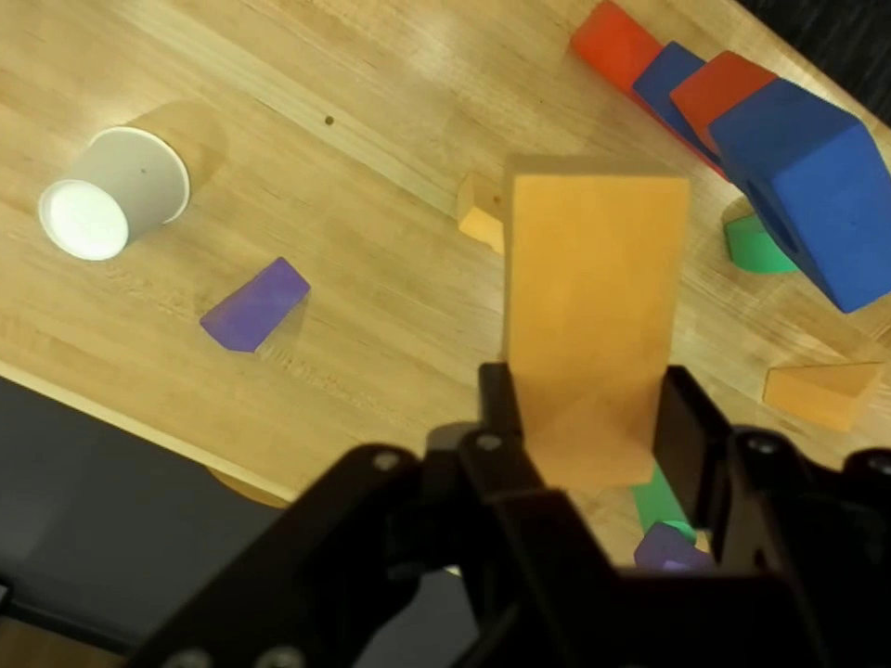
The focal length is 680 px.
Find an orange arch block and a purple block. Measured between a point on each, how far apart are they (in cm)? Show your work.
Orange arch block: at (819, 392), depth ≈ 59.6 cm
Purple block: at (241, 321), depth ≈ 56.3 cm
Difference across the image ≈ 49.8 cm
Depth difference = 59.6 - 56.3 = 3.3 cm
Distance = sqrt(difference across the image^2 + depth difference^2) = sqrt(49.8^2 + 3.3^2) = 49.9 cm
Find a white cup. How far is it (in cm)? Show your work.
Position in the image: (117, 196)
Edge pixels: (63, 249), (168, 145)
Span in pixels = sqrt((168 - 63)^2 + (249 - 145)^2) = 148 px
Physical span ≈ 10.4 cm
Distance from the camera = focal length * physical span / span in pixels = 680 * 10.4 / 148 = 47.8 cm
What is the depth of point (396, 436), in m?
0.68
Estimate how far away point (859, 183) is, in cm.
25.1
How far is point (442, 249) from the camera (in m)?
0.57
